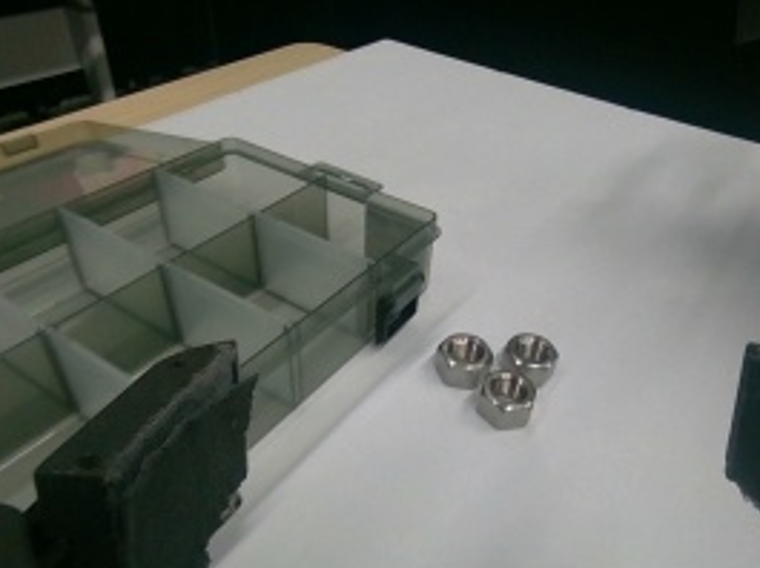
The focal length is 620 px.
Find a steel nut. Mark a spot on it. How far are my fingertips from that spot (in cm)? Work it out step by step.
Where the fingertips would meet: at (486, 377), depth: about 11.4 cm
Steel nut: at (532, 357), depth: about 27.0 cm
Forward = object depth - fingertip depth = 27.0 - 11.4 = 15.6 cm
Right of the fingertips: about 3.3 cm
Down from the fingertips: about 0.2 cm
Total distance = sqrt(forward^2 + right^2 + down^2) = sqrt(15.6^2 + 3.3^2 + 0.2^2) = 15.9 cm
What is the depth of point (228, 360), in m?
0.088
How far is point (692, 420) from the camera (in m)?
0.261
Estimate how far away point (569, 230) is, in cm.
36.7
